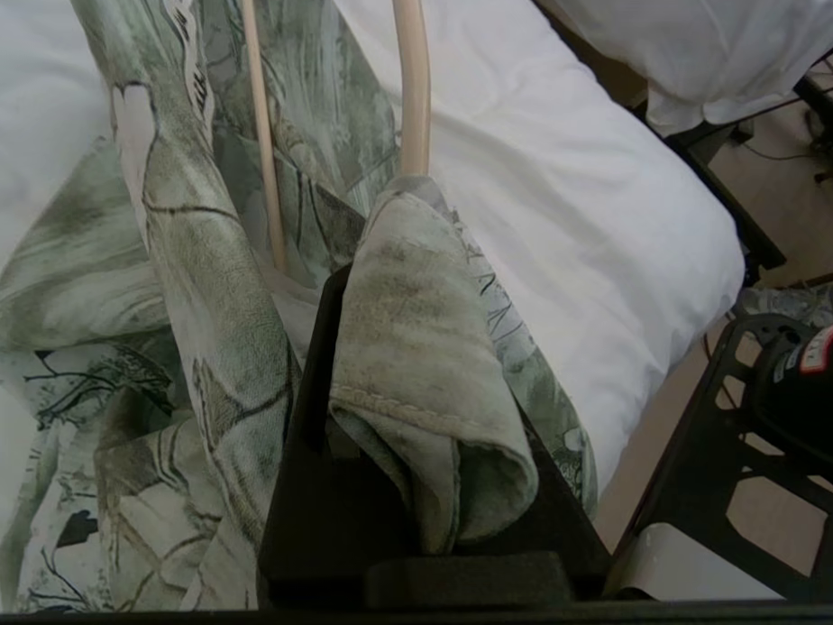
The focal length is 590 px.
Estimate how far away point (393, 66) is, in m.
0.423
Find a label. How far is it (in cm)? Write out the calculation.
Location: (814, 360)
Edges: (809, 372), (828, 326)
Size in the image = √((828 − 809)² + (372 − 326)²) = 50 px
Real size ≈ 3.7 cm
Depth = focal length × real size / size in the image = 590 × 3.7 / 50 = 43.7 cm
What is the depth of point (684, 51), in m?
0.911
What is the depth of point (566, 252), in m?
0.435
